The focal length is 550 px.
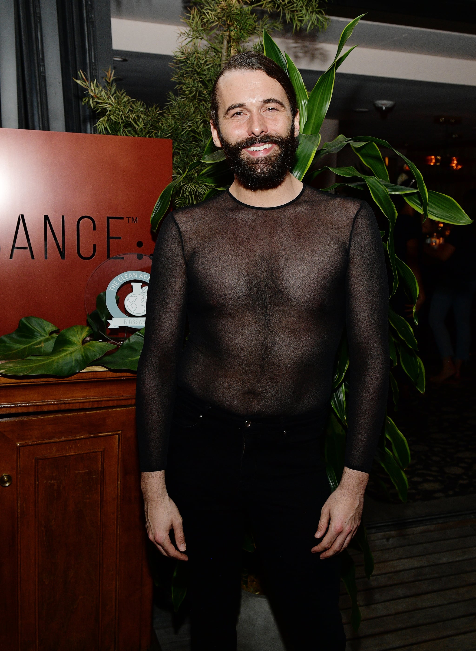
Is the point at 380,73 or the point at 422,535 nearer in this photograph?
the point at 422,535

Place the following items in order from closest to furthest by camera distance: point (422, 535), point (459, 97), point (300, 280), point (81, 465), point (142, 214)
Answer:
point (300, 280), point (81, 465), point (142, 214), point (422, 535), point (459, 97)

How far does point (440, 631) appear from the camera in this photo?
6.26ft

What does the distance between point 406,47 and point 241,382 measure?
3.76m

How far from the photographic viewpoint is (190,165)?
1.50 m

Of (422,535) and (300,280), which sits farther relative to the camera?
(422,535)

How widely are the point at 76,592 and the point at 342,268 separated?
1144 millimetres

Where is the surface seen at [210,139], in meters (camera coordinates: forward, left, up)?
(1.63, 0.08, 0.55)

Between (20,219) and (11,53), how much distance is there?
0.67 m

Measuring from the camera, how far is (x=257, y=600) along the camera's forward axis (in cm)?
162

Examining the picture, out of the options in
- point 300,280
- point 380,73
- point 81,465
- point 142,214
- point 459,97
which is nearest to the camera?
point 300,280

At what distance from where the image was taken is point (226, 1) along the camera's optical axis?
1.73m

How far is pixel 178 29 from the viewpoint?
2145 millimetres

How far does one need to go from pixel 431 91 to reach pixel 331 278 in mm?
4738

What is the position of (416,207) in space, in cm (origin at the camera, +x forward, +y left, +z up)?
(139, -45, 30)

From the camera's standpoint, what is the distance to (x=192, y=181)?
5.86 ft

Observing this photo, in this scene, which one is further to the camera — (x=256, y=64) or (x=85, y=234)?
(x=85, y=234)

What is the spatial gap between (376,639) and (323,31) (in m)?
3.09

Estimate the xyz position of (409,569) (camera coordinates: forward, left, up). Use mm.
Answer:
(2252, -704, -1001)

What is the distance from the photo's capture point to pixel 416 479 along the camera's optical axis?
3025mm

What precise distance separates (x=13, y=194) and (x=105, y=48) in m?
0.77

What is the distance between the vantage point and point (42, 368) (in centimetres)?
139

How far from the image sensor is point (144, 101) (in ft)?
20.0
